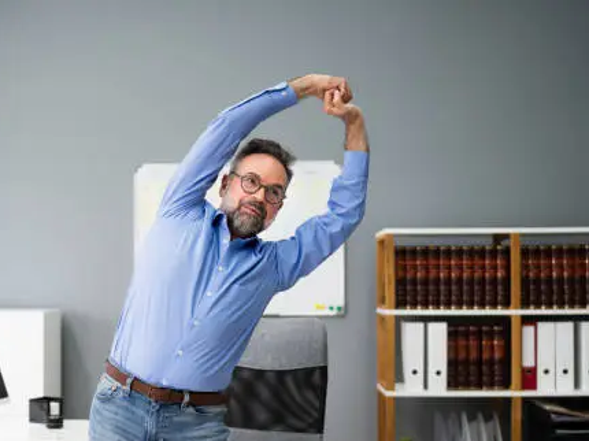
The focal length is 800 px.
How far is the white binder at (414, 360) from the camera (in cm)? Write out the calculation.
Edges: (413, 321), (412, 391)
Real size ~ 32.4 cm
Size in pixels = sqrt((413 - 412)**2 + (391 - 321)**2) = 70 px
Depth = focal length * real size / size in pixels = 800 * 32.4 / 70 = 370.3 cm
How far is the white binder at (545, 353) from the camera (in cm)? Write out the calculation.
Edges: (546, 321), (545, 392)
Real size ~ 33.0 cm
Size in pixels = sqrt((546 - 545)**2 + (392 - 321)**2) = 71 px
Depth = focal length * real size / size in pixels = 800 * 33.0 / 71 = 371.8 cm
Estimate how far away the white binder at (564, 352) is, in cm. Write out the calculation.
Edges: (565, 321), (565, 392)
Real size ~ 32.7 cm
Size in pixels = 392 - 321 = 71 px
Depth = focal length * real size / size in pixels = 800 * 32.7 / 71 = 368.5 cm
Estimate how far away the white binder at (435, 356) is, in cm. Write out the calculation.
Edges: (437, 321), (437, 392)
Real size ~ 32.6 cm
Size in pixels = 392 - 321 = 71 px
Depth = focal length * real size / size in pixels = 800 * 32.6 / 71 = 367.3 cm
